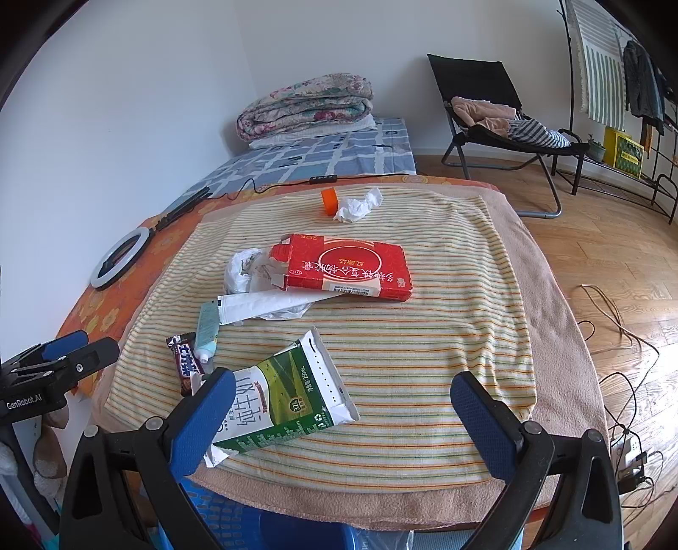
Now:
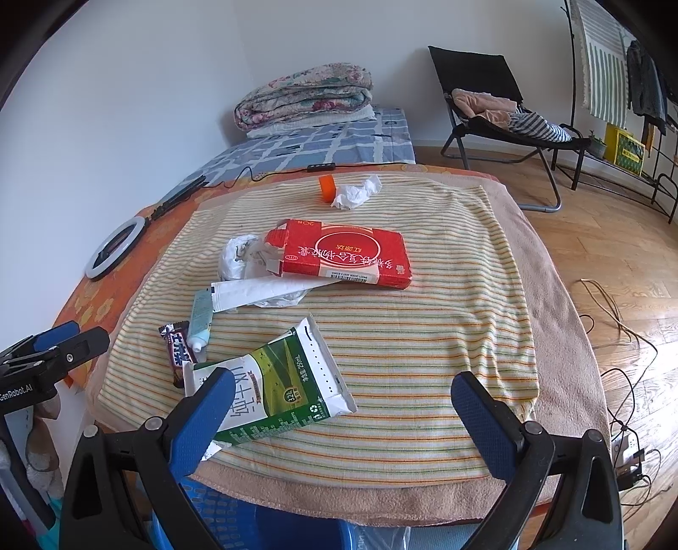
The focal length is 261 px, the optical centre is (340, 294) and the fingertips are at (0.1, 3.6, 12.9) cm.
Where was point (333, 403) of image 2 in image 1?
[337, 412]
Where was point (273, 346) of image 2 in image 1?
[279, 358]
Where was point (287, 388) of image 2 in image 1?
[292, 398]
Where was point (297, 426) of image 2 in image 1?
[302, 434]
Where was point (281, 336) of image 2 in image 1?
[286, 348]
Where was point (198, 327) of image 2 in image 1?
[205, 338]
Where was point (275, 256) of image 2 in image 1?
[280, 270]
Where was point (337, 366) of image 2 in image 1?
[340, 377]
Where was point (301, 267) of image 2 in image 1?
[305, 281]
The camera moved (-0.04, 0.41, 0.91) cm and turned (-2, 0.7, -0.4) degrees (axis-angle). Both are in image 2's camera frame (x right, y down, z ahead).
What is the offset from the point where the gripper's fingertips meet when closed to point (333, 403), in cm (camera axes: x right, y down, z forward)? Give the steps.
In image 1: (337, 412)
Lens distortion: small
Without the rotation = (337, 412) rotated by (2, -0.7, 0.4) degrees = (333, 401)
Shift in y = 401 - 403 = -2 px, too small to triangulate
Depth ~ 18.9 cm
Right of the camera ~ -0.6 cm
Down from the camera ~ 8.4 cm
From the fingertips = (right, down, depth) - fingertips = (-0.6, 8.4, 18.9) - (0.1, 3.6, 12.9) = (-0.7, 4.8, 6.0) cm
Between the fingers? no
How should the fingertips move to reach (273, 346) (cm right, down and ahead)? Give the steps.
In image 1: (279, 358)
Lens distortion: small
Without the rotation = (279, 358) rotated by (2, -0.7, 0.4) degrees = (276, 348)
Shift in x = 276 - 273 = 3 px, too small to triangulate
Depth ~ 21.2 cm
Right of the camera ~ -5.6 cm
Down from the camera ~ 4.4 cm
From the fingertips = (right, down, depth) - fingertips = (-5.6, 4.4, 21.2) - (0.1, 3.6, 12.9) = (-5.7, 0.8, 8.3) cm
Between the fingers? no
